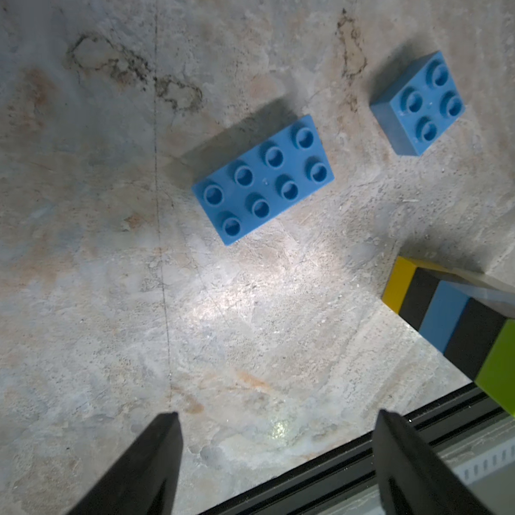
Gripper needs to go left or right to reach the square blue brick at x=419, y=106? right
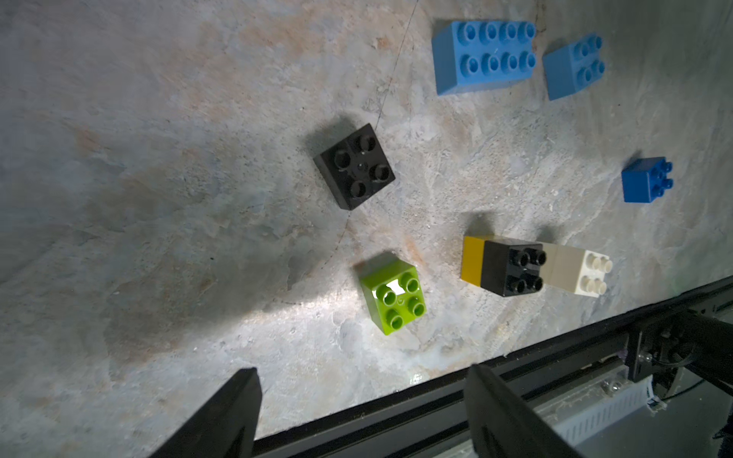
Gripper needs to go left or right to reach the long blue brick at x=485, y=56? right
